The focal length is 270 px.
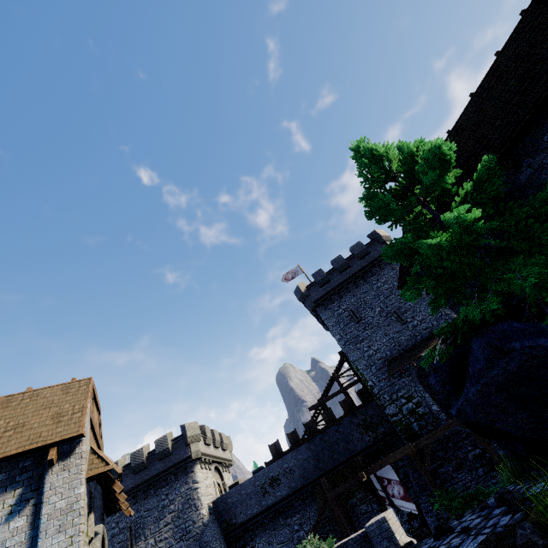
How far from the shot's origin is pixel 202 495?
24.3m

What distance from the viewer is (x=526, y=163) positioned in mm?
7945

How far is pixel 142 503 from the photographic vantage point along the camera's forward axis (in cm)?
2478

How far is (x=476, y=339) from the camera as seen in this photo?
6.12 meters

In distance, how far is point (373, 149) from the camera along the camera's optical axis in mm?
9250

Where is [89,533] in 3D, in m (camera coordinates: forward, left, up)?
(8.29, 5.58, -7.86)

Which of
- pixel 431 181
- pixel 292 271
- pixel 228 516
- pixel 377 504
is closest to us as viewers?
pixel 431 181

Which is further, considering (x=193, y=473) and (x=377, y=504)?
(x=193, y=473)

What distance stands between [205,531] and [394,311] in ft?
81.0

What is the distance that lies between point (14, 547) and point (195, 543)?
21.3m

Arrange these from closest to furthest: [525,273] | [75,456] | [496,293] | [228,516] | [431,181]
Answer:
[525,273] < [496,293] < [431,181] < [75,456] < [228,516]

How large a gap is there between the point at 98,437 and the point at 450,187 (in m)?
16.4

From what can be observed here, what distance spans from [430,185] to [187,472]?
30.1 metres

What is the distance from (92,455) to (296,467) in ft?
65.8

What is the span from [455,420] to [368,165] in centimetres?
1807

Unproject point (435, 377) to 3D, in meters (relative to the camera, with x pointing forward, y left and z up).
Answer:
(7.47, -4.40, -2.81)

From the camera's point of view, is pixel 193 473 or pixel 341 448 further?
pixel 193 473

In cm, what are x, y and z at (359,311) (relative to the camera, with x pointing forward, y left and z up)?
(2698, -839, -367)

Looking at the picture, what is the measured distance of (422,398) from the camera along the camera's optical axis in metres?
21.5

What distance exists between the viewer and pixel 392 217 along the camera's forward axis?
25.3 ft

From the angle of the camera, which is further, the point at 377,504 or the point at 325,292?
the point at 325,292

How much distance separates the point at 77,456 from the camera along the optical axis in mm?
8641

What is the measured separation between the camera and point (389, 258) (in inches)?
313
